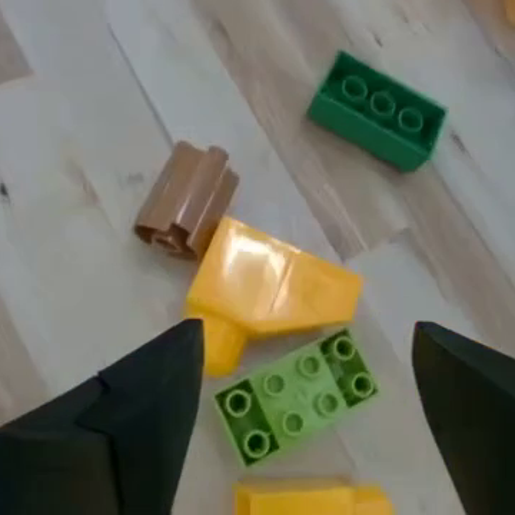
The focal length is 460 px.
my fingertips and the smooth yellow wedge-shaped block seen at <309, 495>: how far apart?
[A] 0.086 meters
[B] 0.155 meters
A
